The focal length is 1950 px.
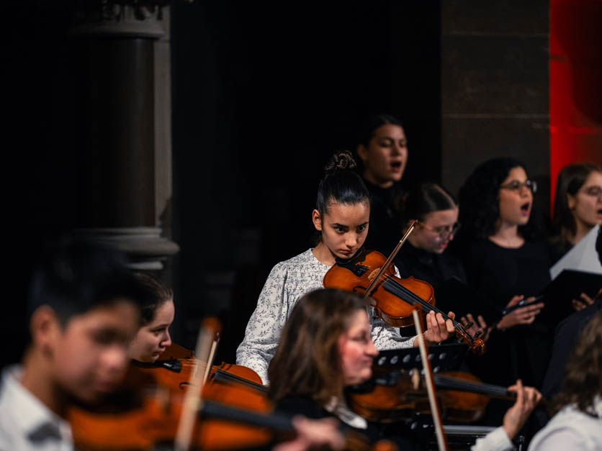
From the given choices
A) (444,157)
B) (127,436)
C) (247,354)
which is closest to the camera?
(127,436)

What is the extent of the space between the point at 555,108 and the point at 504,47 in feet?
2.89

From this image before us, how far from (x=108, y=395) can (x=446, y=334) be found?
3240 mm

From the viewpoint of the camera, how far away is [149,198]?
8.99m

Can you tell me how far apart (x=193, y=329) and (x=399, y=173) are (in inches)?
81.7

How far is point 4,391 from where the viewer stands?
361 cm

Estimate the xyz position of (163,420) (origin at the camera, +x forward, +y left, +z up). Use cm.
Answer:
(360, 25, -36)

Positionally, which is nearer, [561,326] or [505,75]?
[561,326]

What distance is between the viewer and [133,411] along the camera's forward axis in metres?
3.62

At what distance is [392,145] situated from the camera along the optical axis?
372 inches

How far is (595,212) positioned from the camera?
976cm

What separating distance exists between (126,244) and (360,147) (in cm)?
155

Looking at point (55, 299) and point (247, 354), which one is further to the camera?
point (247, 354)

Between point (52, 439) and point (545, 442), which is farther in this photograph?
point (545, 442)

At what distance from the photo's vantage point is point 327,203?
6.71m

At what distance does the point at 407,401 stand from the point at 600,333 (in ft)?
1.79

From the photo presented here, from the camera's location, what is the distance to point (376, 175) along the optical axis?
944 cm

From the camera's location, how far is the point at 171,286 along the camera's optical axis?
9.06 metres

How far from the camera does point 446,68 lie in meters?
10.9

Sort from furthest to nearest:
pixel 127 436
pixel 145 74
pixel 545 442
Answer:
pixel 145 74, pixel 545 442, pixel 127 436

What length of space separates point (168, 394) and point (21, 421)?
29cm

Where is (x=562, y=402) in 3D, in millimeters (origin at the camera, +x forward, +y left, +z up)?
(5120, -687, -466)

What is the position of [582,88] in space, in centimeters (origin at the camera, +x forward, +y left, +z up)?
(1183, -171, 83)
